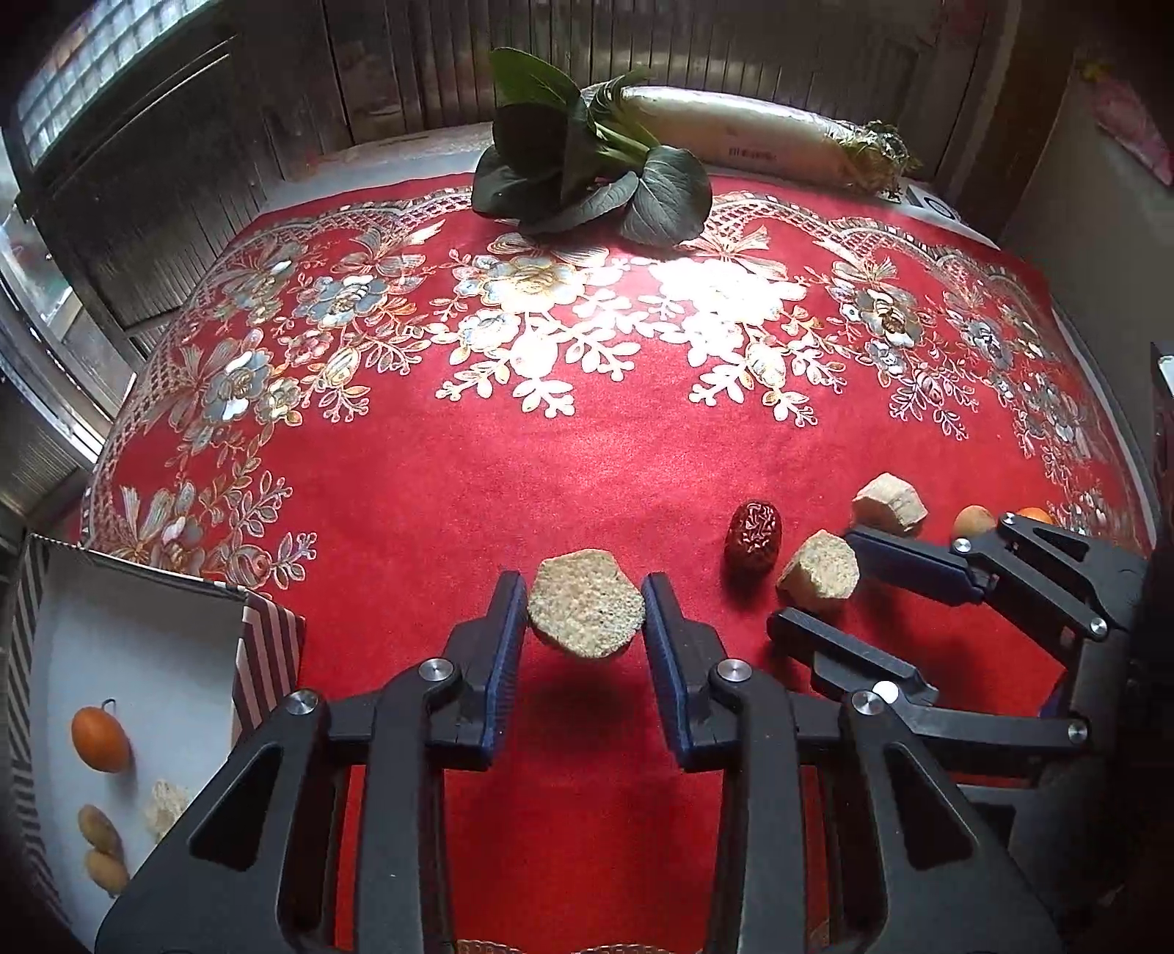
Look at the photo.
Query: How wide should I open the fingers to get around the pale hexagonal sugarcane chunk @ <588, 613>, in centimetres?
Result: 2.9 cm
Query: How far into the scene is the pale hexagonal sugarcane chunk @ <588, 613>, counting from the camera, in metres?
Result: 0.109 m
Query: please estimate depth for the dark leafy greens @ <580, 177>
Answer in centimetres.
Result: 22.3 cm
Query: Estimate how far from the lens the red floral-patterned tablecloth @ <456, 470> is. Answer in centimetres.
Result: 16.9 cm
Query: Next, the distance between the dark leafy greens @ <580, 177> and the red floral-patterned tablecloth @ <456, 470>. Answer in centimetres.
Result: 18.8 cm
